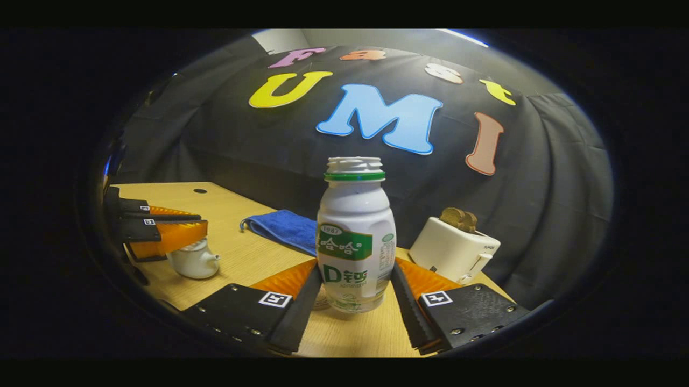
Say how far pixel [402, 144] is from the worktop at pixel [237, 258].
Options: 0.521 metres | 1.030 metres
0.521 metres
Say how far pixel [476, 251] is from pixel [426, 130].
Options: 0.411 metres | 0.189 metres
0.411 metres
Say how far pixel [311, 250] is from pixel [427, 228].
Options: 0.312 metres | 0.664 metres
0.312 metres
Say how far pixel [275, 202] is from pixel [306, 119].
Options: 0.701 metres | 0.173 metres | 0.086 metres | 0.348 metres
0.348 metres
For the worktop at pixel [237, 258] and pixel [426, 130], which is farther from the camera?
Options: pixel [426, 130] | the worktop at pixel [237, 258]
pixel [426, 130]
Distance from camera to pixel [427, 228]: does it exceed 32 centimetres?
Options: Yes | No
Yes
